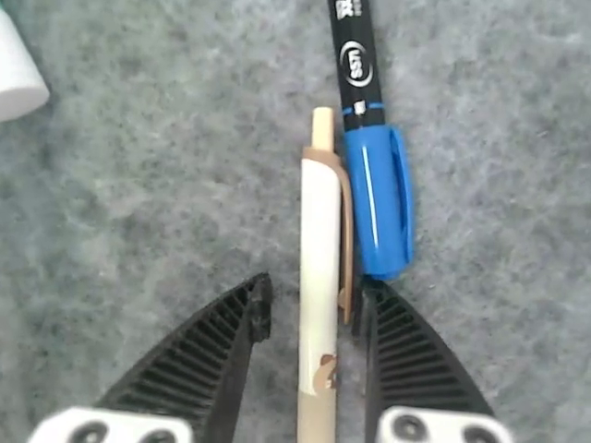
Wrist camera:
> Work out how far the point at (536, 393) is from the camera's viewpoint. In inches, please. Roughly is fine.
6
> Work out how far the grey desk at pixel (139, 204) is from the camera's viewpoint. In inches, please. Roughly is fine.
6
> Work out how far the beige pen at pixel (316, 204) is from the camera's viewpoint. In inches, please. Roughly is fine.
5
> Work out how far the point at (444, 323) is from the camera's viewpoint. In inches, please. Roughly is fine.
6
> Work out how far the point at (379, 60) is from the camera's viewpoint. In inches, please. Roughly is fine.
6
